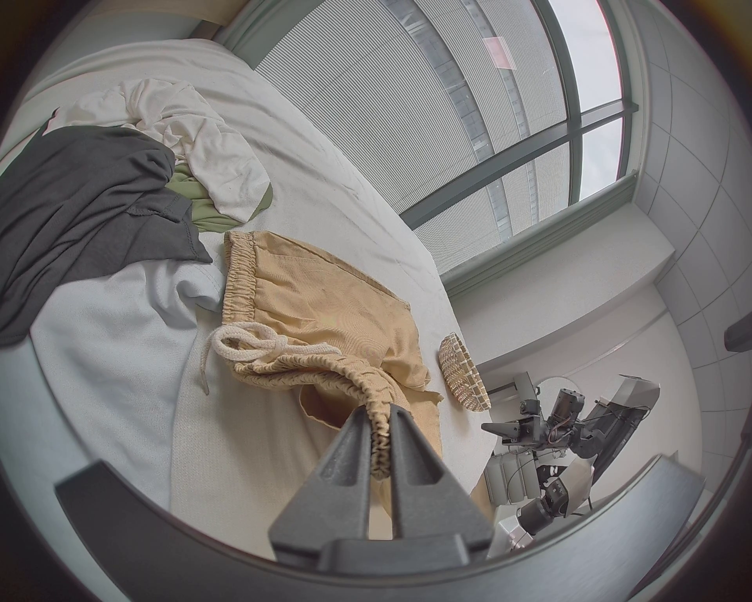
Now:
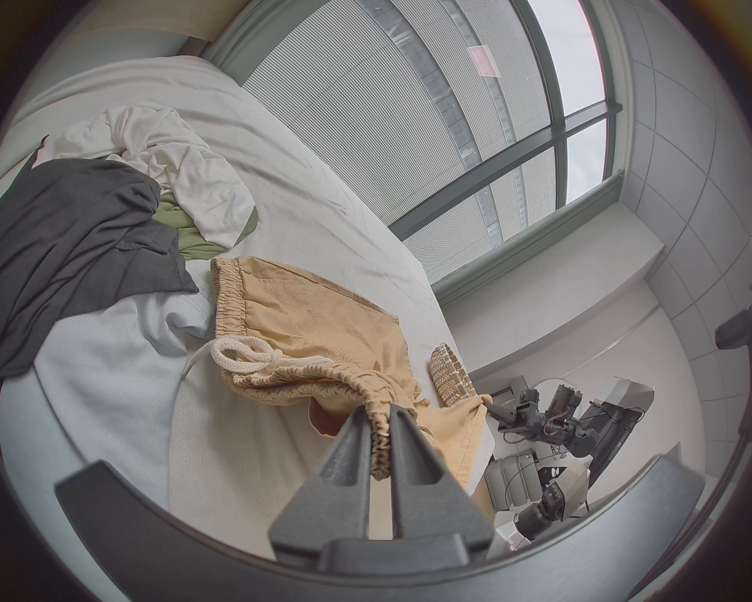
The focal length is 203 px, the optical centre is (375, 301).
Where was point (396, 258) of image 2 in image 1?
[407, 246]
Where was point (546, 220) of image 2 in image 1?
[556, 217]
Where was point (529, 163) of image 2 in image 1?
[542, 158]
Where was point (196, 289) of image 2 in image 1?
[210, 260]
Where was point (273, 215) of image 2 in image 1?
[287, 194]
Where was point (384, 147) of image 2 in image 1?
[397, 134]
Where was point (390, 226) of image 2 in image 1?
[400, 214]
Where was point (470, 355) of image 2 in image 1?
[475, 349]
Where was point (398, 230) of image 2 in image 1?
[407, 219]
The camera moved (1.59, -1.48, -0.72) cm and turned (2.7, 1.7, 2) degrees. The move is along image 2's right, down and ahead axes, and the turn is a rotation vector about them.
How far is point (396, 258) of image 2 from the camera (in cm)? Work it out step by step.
Same point in image 1: (407, 246)
Lens distortion: small
Corrected for the turn = (407, 246) rotated by (-2.7, -1.7, -2) degrees = (399, 255)
Shift in x = 399 − 396 = 3 px, too small to triangulate
Depth ≈ 100.8 cm
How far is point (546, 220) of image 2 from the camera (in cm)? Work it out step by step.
Same point in image 1: (556, 217)
Lens distortion: too large to triangulate
Depth ≈ 144.5 cm
